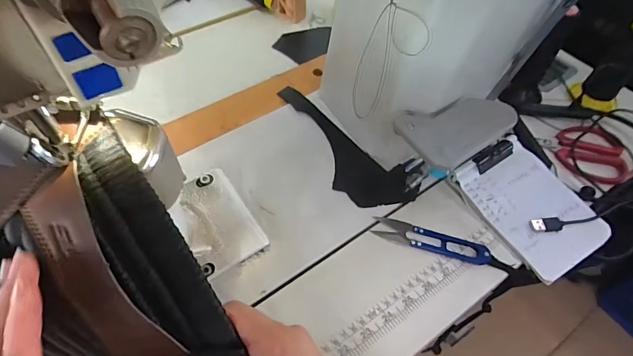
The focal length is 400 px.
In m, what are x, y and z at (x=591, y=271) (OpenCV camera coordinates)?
(0.953, 0.325, 1.373)

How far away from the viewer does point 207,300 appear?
21.6cm

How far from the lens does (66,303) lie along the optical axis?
0.19 meters

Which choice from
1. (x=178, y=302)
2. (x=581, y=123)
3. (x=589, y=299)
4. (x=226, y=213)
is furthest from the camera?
(x=589, y=299)

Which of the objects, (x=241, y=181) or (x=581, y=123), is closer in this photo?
(x=241, y=181)

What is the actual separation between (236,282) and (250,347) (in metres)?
0.16

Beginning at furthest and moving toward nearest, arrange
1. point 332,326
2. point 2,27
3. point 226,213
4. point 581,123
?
1. point 581,123
2. point 226,213
3. point 332,326
4. point 2,27

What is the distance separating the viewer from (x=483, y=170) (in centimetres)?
44.1

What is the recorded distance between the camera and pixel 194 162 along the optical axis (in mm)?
426

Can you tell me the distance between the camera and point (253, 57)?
57.4cm

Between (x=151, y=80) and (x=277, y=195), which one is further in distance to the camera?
(x=151, y=80)

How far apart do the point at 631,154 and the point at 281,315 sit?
0.44m

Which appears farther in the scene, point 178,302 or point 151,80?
point 151,80

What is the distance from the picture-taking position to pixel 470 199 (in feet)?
1.41

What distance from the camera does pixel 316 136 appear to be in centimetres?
46.0

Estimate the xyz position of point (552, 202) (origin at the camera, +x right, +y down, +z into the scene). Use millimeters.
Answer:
(256, 27, 430)

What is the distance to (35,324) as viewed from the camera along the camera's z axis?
165 mm

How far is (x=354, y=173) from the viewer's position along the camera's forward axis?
1.465 feet

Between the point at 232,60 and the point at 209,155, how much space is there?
0.19 meters

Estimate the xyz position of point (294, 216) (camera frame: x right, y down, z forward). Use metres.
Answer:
(-0.023, 0.039, 0.409)

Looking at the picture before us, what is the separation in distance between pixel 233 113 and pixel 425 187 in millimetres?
239

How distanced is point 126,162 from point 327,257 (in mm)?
228

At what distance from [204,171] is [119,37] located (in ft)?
1.10
